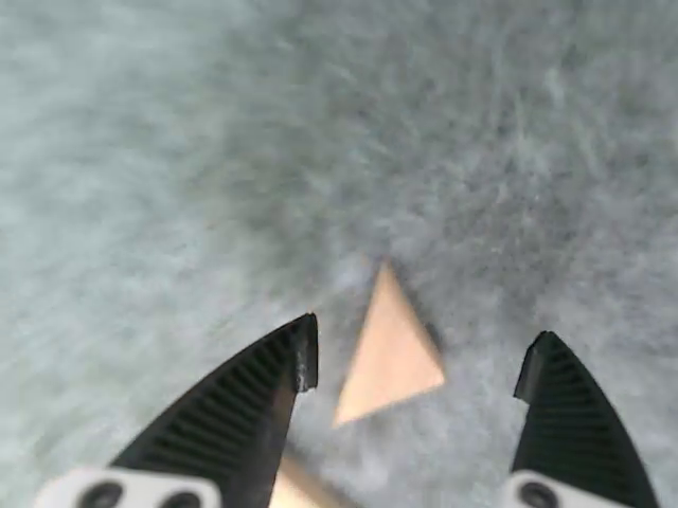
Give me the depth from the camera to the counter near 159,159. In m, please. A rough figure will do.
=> 0.12
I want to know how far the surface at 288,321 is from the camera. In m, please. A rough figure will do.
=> 0.13
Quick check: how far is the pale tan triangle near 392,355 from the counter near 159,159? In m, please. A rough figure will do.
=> 0.08
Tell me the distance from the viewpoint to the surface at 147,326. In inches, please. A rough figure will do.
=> 6
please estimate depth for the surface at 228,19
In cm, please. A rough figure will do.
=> 11
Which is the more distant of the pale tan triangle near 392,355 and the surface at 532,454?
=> pale tan triangle near 392,355
